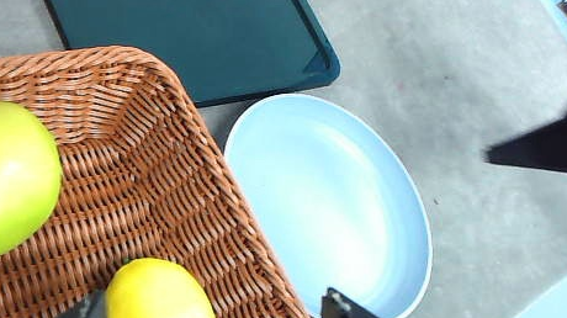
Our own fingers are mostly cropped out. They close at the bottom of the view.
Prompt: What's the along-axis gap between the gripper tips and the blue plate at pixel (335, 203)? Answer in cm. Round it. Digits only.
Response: 33

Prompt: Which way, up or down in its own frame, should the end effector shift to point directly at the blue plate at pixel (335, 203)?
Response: down

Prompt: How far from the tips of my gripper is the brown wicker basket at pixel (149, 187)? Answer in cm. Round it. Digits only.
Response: 25

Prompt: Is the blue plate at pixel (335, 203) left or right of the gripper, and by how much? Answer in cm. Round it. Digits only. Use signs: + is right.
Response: 10

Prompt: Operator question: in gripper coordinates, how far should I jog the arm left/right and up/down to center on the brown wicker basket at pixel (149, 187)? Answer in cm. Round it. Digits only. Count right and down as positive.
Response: (-4, 5)

